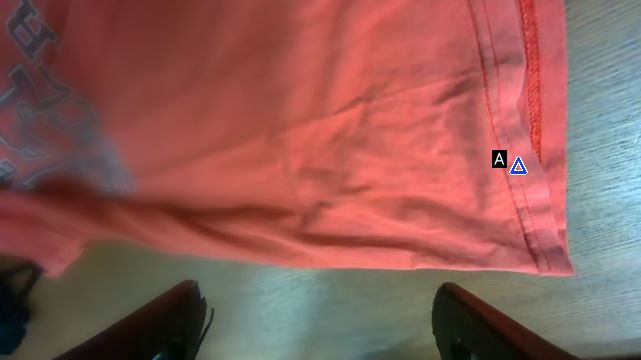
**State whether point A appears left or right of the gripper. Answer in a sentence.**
To reach point A, the hand has to go right.

